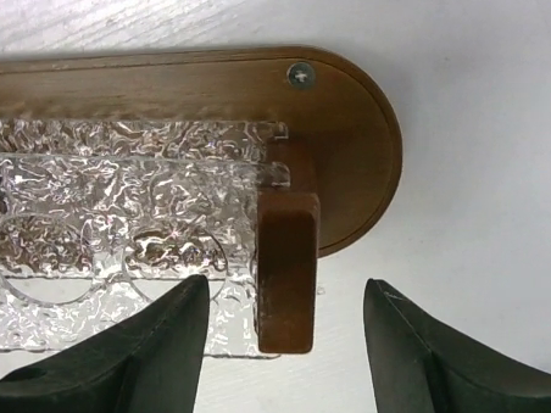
3D distance between the spot at pixel x=512, y=126 and the tray at x=345, y=120 ... 9.1 centimeters
the spot at pixel x=512, y=126 observed depth ... 23.5 centimeters
camera depth of the tray at x=345, y=120 ... 21.0 centimeters
